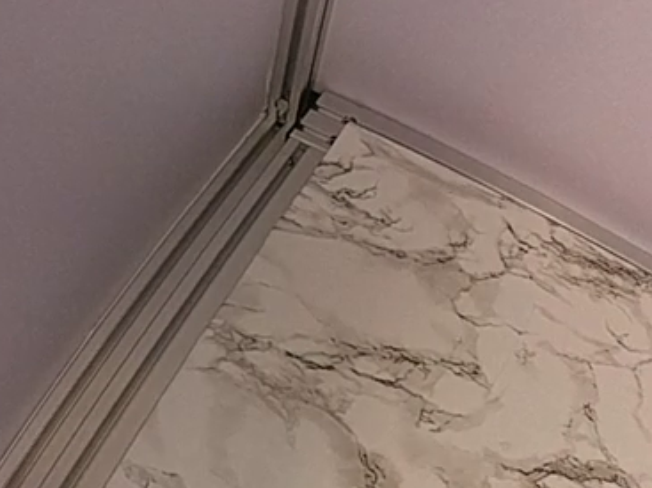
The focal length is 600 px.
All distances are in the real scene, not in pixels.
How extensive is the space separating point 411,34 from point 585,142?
165 millimetres

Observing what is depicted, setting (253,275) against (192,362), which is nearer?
(192,362)

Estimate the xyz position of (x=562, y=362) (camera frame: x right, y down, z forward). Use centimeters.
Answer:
(16.4, 8.2, 39.0)

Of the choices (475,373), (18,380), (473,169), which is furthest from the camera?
(473,169)

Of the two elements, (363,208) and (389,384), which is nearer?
(389,384)

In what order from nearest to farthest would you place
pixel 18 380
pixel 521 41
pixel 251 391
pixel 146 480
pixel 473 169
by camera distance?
1. pixel 18 380
2. pixel 146 480
3. pixel 251 391
4. pixel 521 41
5. pixel 473 169

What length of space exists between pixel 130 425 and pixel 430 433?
176 mm

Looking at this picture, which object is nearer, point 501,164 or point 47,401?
point 47,401

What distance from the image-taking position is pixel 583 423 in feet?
1.201

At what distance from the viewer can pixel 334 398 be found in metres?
0.348

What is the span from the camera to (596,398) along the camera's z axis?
37.9 centimetres

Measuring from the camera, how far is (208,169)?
1.418ft

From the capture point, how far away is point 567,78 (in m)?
0.420

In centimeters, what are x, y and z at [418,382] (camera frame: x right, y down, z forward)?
(5.7, 8.6, 36.4)

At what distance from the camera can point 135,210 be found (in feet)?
1.123

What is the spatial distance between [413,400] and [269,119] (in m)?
0.261

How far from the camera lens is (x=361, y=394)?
0.352 m

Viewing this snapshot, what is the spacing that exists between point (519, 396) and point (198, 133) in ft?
0.895

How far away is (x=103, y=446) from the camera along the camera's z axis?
30.5 centimetres

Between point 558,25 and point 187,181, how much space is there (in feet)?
0.939

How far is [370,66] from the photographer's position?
0.494 meters

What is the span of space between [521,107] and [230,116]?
0.751ft

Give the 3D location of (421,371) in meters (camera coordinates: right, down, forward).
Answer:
(0.060, 0.080, 0.368)
